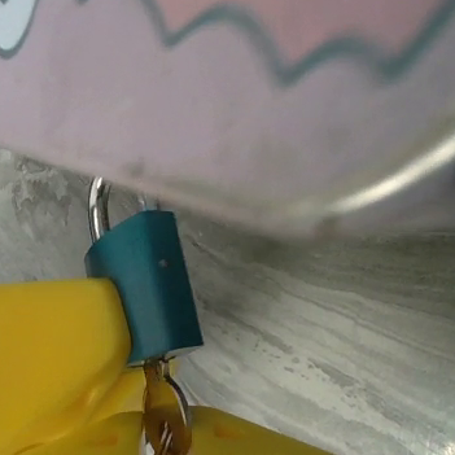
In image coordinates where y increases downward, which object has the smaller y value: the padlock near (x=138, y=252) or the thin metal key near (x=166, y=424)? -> the padlock
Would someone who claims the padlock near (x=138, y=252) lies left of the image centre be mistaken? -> no
